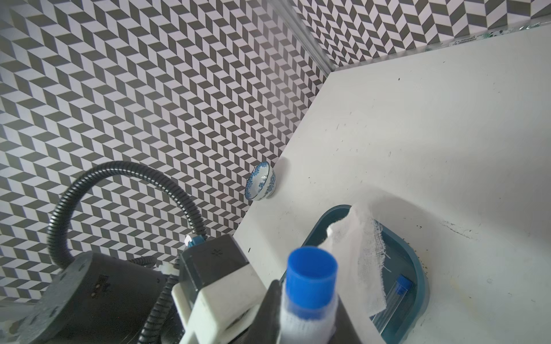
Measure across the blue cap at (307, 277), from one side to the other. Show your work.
True span ≈ 1.6 cm
Edge pixels: (286, 275), (335, 280)
Span in pixels = sqrt((335 - 286)^2 + (280 - 275)^2) = 49 px
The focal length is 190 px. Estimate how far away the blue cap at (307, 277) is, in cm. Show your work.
Depth = focal length * true span / span in pixels = 190 * 1.6 / 49 = 6.2 cm
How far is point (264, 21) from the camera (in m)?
0.543
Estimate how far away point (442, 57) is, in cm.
36.3
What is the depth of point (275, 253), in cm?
43.5
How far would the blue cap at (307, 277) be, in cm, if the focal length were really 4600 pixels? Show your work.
Depth = focal length * true span / span in pixels = 4600 * 1.6 / 49 = 150.2 cm
